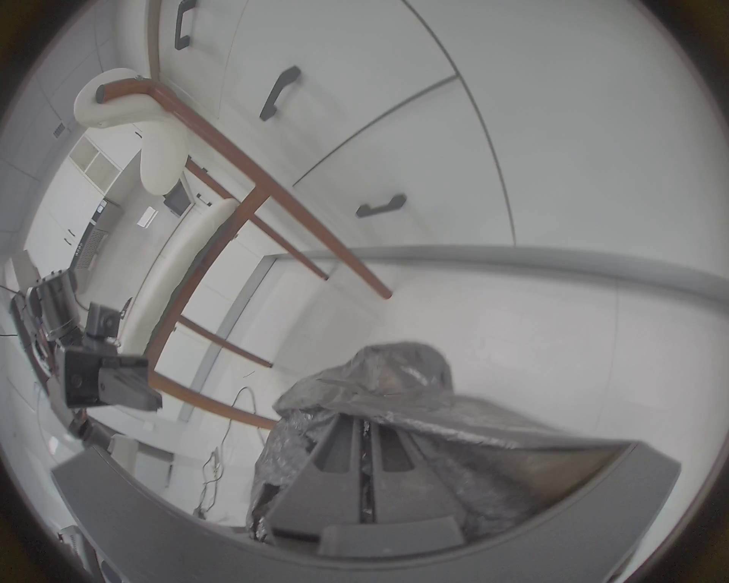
Input: Check which of point x=275, y=342 and point x=501, y=305 is farther from the camera. Reply in plain English.
Output: Farther: point x=275, y=342
Input: is point x=231, y=246 nearer to camera compared to point x=452, y=204
Reply YES or NO.
Output: NO
Input: Which one's nearer, point x=335, y=356 or point x=256, y=194? Reply in plain English.
Output: Point x=256, y=194, it seems.
